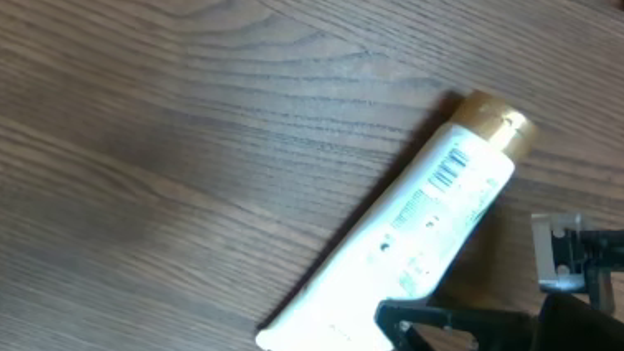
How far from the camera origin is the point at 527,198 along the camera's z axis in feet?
1.270

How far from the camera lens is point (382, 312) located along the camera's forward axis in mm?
343

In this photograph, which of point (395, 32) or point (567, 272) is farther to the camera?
point (395, 32)

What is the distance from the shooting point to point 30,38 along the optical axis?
305mm

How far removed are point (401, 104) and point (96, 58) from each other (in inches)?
7.79

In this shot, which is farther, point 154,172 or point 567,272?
point 154,172

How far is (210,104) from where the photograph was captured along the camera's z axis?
0.334m

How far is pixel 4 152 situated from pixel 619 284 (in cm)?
42.6

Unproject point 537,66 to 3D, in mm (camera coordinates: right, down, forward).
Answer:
(149, -74, 374)

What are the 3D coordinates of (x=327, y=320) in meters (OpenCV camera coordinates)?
(0.008, 0.090, 0.346)

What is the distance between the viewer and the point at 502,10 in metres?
0.364

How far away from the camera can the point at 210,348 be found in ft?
1.175

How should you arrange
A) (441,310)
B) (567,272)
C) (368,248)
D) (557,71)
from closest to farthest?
(567,272), (441,310), (368,248), (557,71)

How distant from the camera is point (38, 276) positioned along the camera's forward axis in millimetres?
328

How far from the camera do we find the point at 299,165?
0.351 meters

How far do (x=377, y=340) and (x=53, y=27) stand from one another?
0.280m

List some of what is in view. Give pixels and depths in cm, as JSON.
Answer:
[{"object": "barcode", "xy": [451, 172], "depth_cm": 33.7}]

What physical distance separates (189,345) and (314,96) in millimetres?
183
